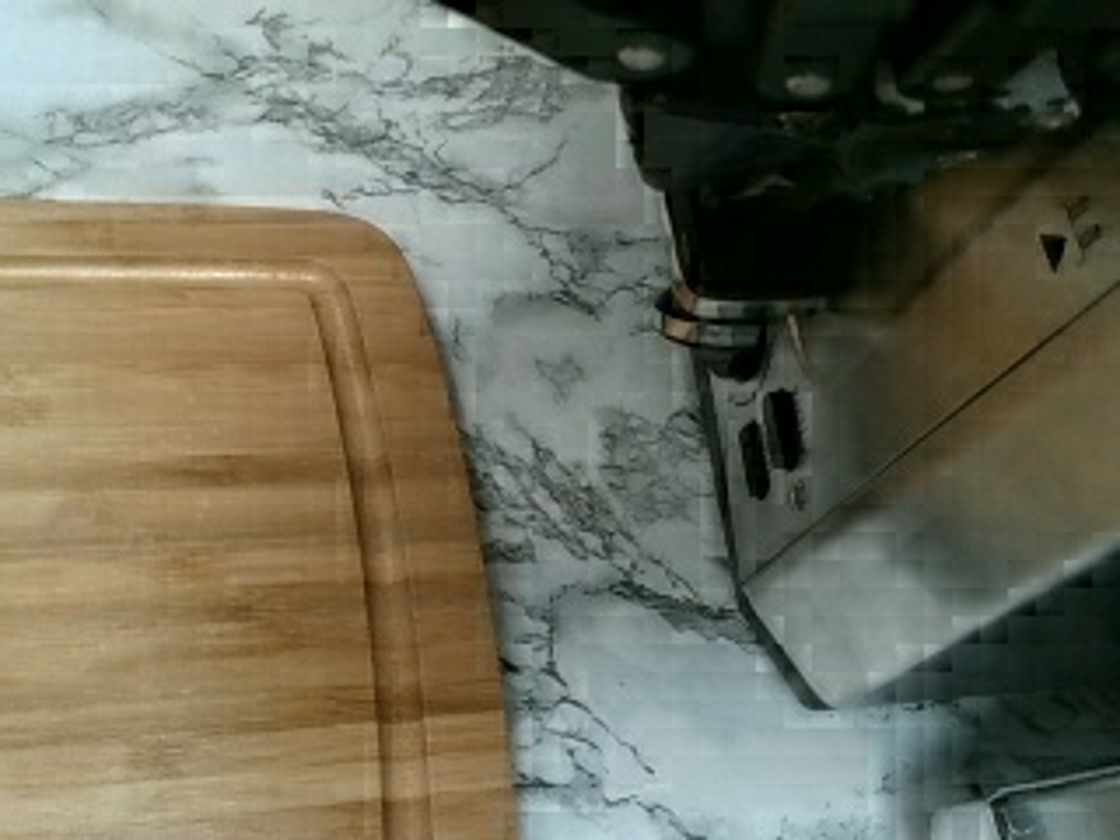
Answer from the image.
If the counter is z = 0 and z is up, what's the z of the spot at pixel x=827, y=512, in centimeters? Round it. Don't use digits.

seven centimetres

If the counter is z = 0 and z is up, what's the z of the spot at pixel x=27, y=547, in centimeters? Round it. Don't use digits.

two centimetres

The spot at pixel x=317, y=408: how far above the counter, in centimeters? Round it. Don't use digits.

two centimetres

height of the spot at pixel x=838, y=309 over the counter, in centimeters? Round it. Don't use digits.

nine centimetres

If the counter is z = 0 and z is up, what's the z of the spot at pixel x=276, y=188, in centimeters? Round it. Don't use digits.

zero centimetres

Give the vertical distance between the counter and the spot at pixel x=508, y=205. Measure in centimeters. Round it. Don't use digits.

zero centimetres

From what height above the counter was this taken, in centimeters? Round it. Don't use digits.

twenty-five centimetres

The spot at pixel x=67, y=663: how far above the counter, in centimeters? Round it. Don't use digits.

two centimetres

